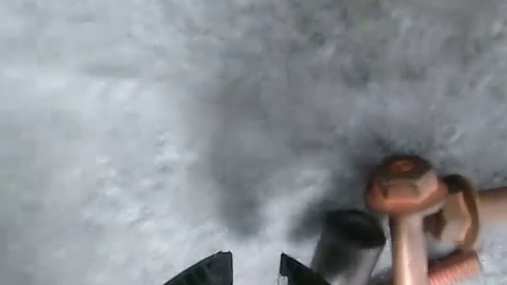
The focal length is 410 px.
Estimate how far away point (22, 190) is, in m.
0.112
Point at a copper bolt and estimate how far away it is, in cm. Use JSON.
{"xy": [406, 189], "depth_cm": 10.2}
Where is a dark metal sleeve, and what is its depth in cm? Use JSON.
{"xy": [352, 239], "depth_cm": 11.4}
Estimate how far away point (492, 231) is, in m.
0.133
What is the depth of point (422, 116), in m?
0.105
